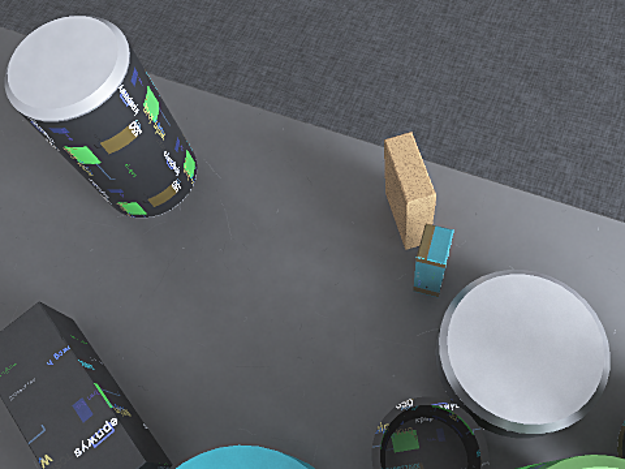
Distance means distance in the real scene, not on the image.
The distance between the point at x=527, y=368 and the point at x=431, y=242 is 7.9 cm.
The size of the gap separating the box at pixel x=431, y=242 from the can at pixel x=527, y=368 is 1.1 cm.
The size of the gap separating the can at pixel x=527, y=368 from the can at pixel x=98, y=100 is 18.4 cm.
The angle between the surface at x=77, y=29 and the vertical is 90°.
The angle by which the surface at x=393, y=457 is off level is 0°.
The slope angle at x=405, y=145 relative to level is 0°.
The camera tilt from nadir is 24°.
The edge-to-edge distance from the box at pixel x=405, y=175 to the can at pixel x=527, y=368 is 4.1 cm.
